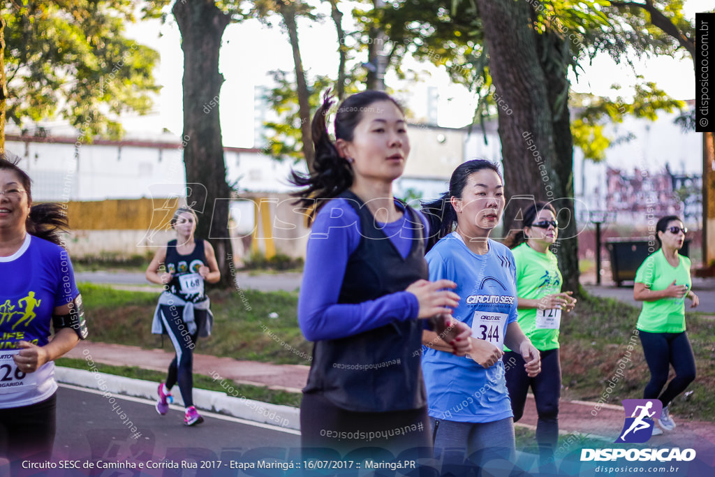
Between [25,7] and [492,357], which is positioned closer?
[492,357]

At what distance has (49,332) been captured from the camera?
3.23 metres

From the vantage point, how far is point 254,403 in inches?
283

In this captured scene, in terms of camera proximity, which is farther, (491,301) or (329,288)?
(491,301)

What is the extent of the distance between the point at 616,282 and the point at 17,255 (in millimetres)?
14326

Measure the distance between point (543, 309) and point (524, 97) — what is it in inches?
184

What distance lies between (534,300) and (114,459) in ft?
9.10

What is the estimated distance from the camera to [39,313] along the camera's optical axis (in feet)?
10.3

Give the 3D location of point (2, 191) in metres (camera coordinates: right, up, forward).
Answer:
(-1.43, 0.19, 3.11)

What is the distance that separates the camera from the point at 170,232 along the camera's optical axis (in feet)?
79.0

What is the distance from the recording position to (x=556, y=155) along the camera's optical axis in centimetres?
1010

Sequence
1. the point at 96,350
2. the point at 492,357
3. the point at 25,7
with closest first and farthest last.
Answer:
the point at 492,357 < the point at 25,7 < the point at 96,350

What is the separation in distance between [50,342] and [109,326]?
34.0ft

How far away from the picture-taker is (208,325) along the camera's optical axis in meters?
6.93

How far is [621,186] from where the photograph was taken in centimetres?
2941

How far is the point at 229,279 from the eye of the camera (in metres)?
13.3

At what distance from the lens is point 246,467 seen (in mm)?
4164

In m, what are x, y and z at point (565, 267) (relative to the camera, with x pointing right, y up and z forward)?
(2.59, -0.36, 9.59)

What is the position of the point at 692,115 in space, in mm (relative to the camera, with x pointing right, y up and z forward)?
(5187, 1904, 11938)

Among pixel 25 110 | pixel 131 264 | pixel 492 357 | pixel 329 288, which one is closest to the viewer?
pixel 329 288

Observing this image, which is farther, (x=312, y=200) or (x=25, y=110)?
(x=25, y=110)

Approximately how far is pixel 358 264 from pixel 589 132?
1647 cm

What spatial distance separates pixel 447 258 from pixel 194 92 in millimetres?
9768
